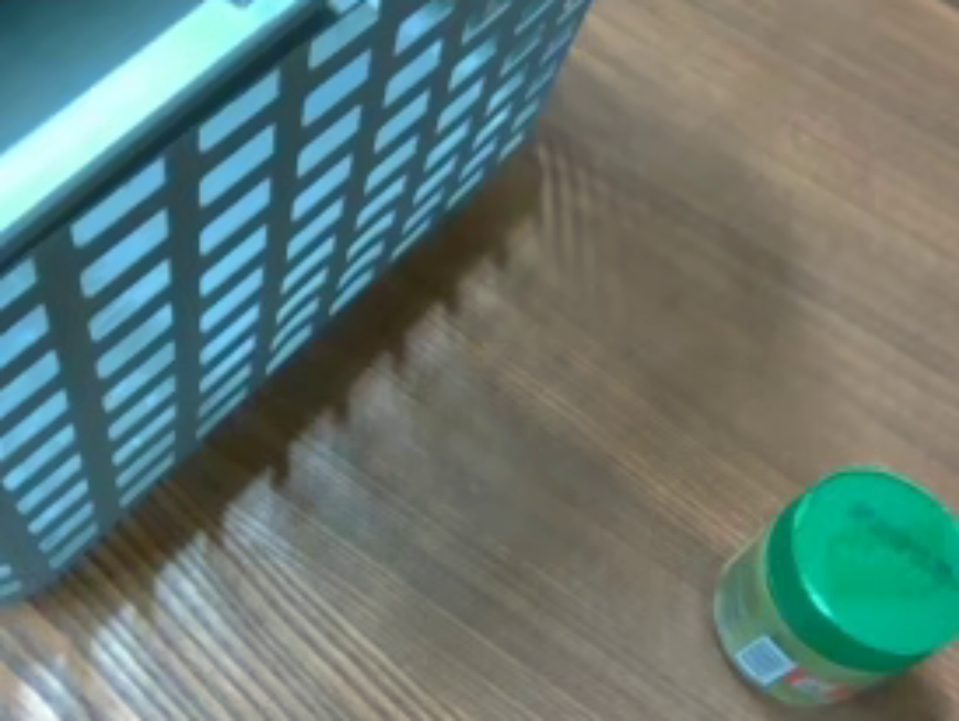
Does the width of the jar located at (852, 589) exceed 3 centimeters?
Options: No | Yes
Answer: Yes
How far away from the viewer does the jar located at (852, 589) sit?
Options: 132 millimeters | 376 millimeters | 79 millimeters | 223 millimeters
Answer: 376 millimeters
